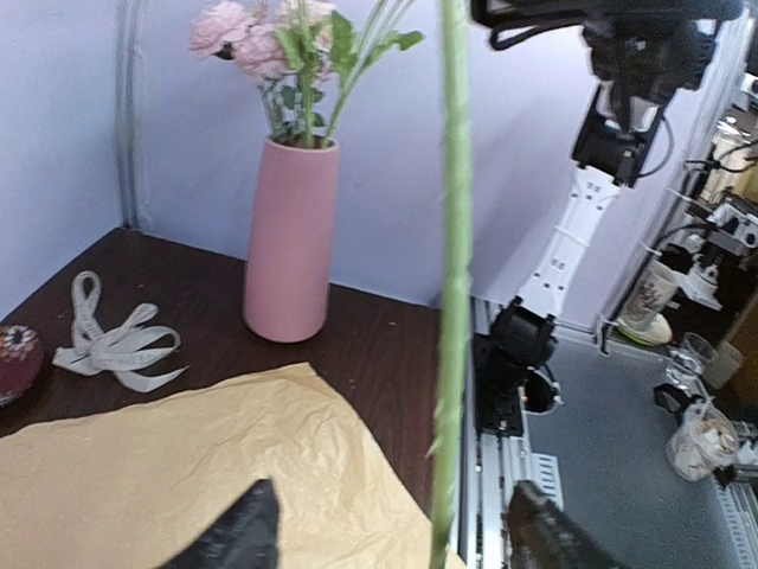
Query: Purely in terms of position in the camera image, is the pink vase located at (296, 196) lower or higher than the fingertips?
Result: In the camera image, the pink vase located at (296, 196) appears higher than the fingertips.
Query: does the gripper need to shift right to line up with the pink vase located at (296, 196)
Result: No
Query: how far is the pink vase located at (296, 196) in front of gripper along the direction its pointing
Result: I'd say 37.1 cm.
